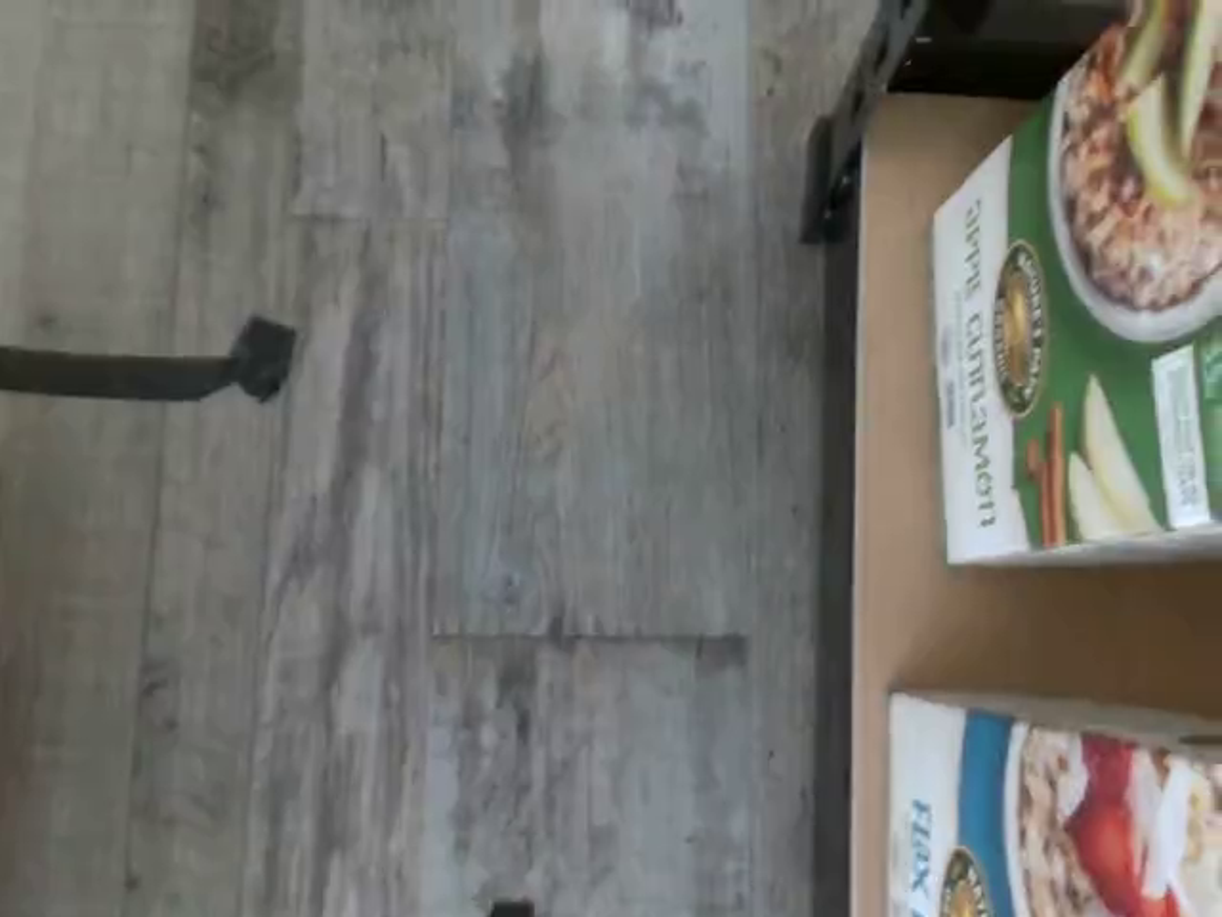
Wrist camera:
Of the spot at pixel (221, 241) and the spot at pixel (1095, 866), the spot at pixel (221, 241) is lower.
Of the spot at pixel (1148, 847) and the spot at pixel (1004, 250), the spot at pixel (1148, 847) is higher.
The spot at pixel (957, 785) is 15 cm above the floor.
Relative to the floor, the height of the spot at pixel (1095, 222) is 21 cm.
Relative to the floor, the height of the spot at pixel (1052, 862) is 21 cm.
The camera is 48 cm above the floor.
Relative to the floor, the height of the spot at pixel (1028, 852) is 20 cm.
